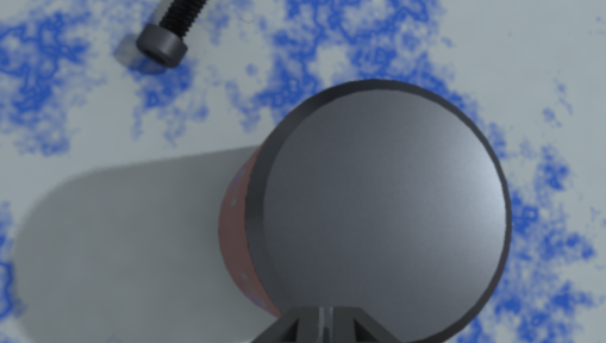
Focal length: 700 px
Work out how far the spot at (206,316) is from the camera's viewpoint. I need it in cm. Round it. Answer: I'd estimate 28 cm.
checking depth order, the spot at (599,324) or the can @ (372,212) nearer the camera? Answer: It's the can @ (372,212).
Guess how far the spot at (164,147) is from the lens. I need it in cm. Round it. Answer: The camera is 28 cm from the spot at (164,147).
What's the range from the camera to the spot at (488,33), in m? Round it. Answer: I'd estimate 0.31 m.
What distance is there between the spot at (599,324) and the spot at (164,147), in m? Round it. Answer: About 0.20 m.
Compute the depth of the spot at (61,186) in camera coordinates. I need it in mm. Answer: Depth: 273 mm.
